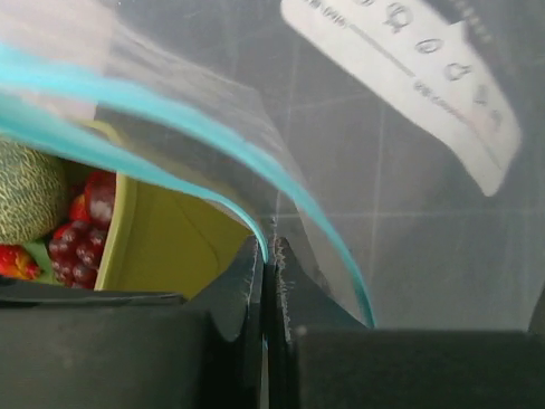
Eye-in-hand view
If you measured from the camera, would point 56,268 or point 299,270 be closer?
point 299,270

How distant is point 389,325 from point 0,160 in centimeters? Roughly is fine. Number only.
41

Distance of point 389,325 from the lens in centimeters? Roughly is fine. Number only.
33

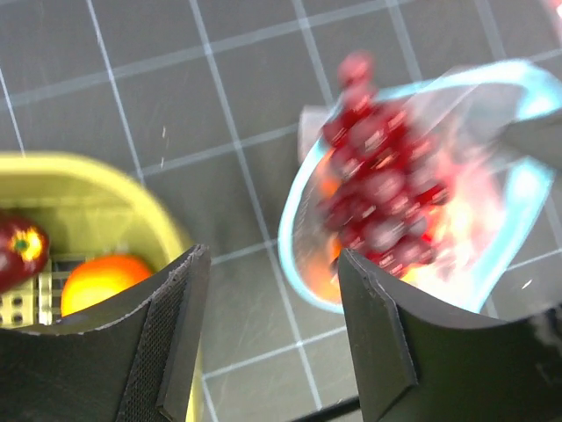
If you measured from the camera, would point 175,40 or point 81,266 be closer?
point 81,266

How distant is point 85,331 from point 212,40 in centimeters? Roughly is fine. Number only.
37

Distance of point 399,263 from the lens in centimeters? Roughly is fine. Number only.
20

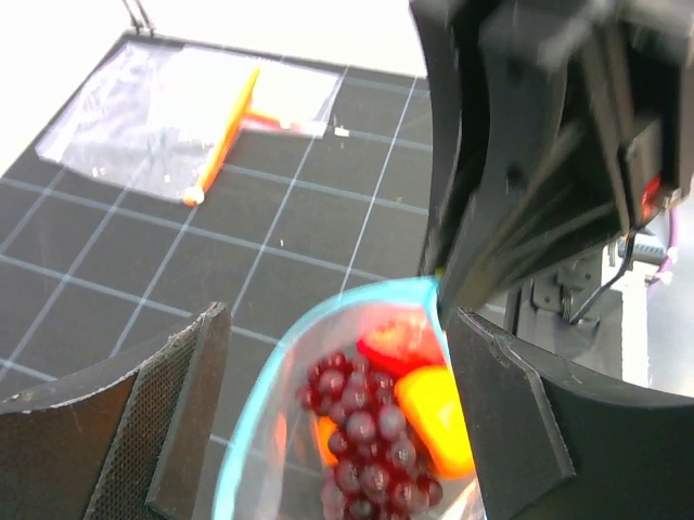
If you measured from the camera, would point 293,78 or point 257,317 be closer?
point 257,317

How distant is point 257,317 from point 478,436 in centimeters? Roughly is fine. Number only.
38

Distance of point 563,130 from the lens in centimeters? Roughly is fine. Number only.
11

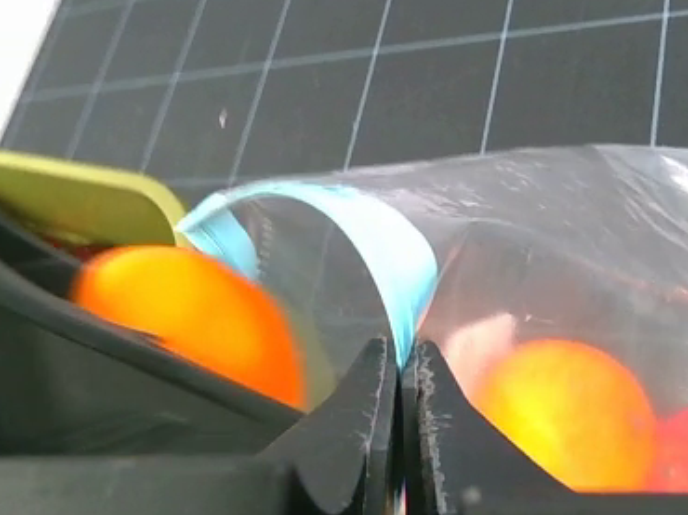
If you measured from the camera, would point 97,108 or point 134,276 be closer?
point 134,276

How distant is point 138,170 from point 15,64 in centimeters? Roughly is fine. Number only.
28

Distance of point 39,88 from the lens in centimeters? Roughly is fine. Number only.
78

